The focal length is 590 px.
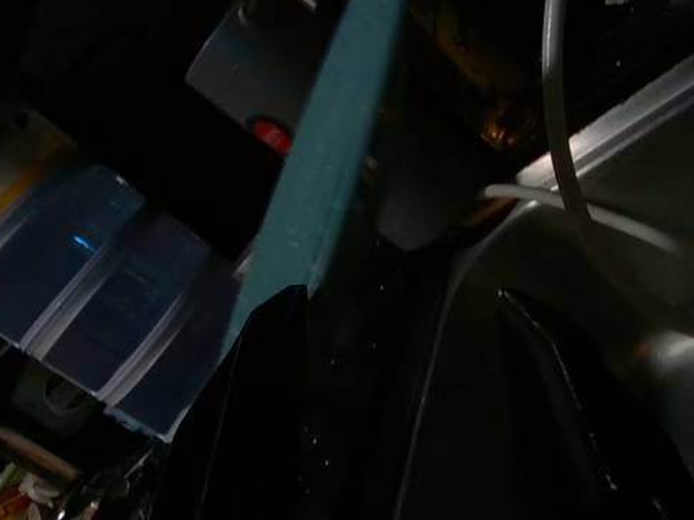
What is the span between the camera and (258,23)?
15.77 inches

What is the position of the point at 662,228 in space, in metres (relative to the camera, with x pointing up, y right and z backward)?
(0.023, 0.227, -0.420)

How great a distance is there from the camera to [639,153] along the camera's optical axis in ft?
1.295

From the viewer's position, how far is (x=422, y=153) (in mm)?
459

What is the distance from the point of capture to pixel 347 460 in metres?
0.407

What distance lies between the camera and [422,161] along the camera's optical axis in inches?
18.12

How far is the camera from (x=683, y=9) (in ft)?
1.260

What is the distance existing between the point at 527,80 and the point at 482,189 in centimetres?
9.5

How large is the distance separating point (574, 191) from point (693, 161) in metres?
0.130

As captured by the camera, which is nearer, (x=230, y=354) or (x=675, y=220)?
(x=230, y=354)

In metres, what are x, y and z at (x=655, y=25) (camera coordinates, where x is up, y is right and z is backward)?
(0.165, 0.217, -0.402)

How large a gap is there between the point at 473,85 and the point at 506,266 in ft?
0.471

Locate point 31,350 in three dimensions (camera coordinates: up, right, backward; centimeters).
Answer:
(-9.6, -34.0, -64.9)

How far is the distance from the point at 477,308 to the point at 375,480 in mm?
151

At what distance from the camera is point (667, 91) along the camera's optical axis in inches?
14.68

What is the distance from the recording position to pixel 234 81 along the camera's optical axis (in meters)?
0.428

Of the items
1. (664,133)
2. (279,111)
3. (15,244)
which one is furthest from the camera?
(15,244)

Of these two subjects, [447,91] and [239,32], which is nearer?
[239,32]

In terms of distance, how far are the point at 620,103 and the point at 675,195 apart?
0.246ft

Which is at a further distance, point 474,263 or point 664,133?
point 474,263

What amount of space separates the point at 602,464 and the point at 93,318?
66.1cm

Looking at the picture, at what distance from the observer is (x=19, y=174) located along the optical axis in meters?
0.619

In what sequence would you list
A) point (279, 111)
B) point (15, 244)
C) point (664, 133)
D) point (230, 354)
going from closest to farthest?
point (230, 354)
point (664, 133)
point (279, 111)
point (15, 244)
